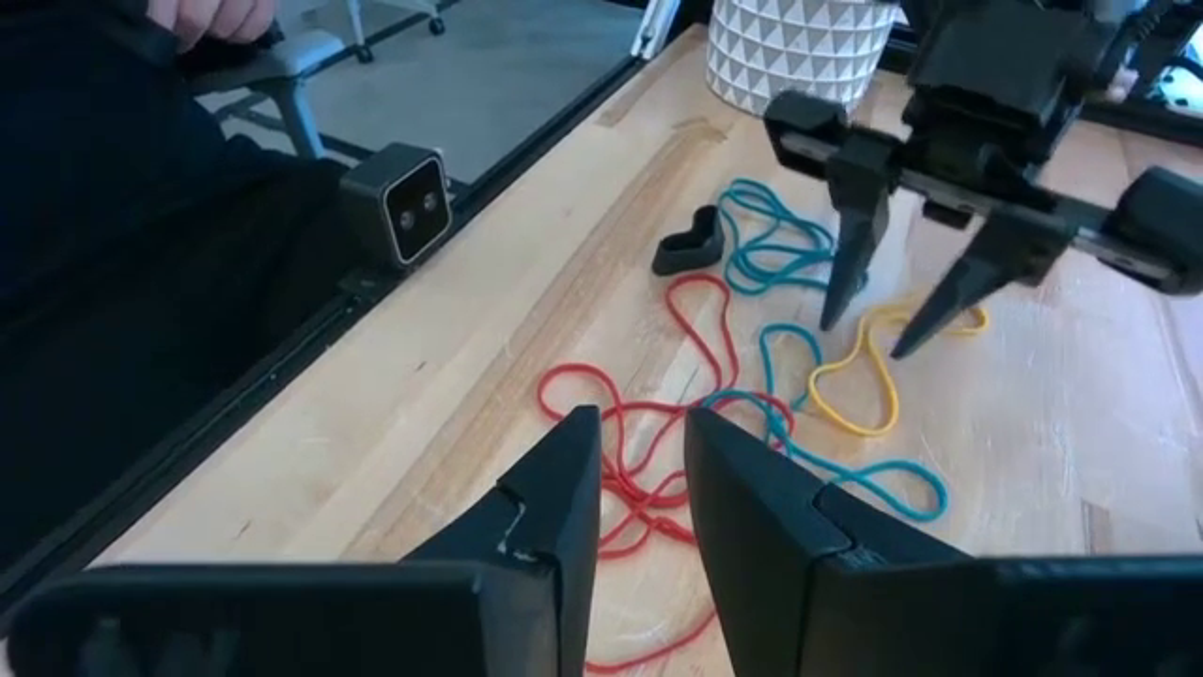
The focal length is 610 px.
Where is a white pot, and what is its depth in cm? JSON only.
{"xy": [803, 46], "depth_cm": 41.7}
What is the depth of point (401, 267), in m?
0.299
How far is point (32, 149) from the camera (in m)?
0.429
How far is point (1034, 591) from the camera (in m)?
0.036
